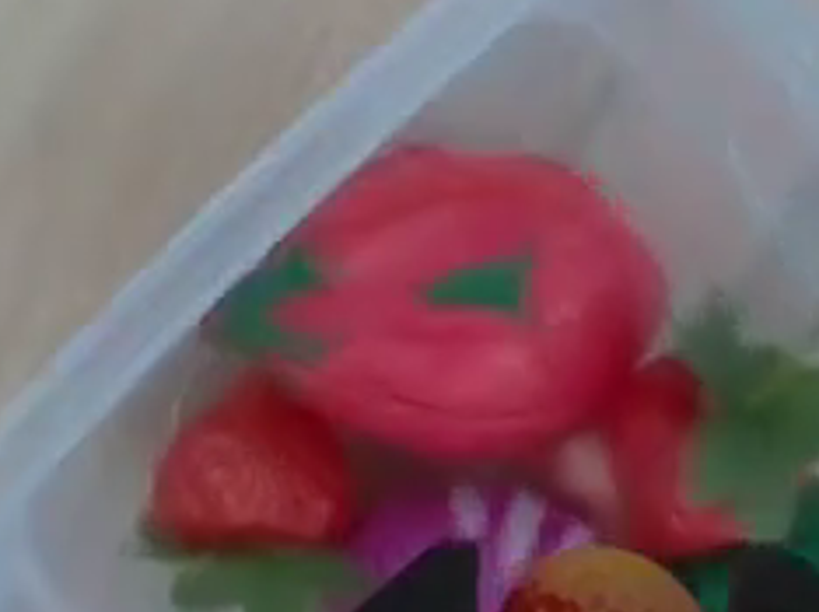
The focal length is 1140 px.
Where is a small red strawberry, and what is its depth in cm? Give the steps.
Pixel: (250, 477)
Endpoints: (159, 466), (344, 457)
Size in the image = √((344 - 159)² + (466 - 457)²) = 185 px
Physical size ≈ 3.1 cm
Depth = focal length · physical size / size in the image = 1140 · 3.1 / 185 = 19.1 cm
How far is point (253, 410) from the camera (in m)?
0.188
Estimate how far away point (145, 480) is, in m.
0.202
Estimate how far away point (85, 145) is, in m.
0.190
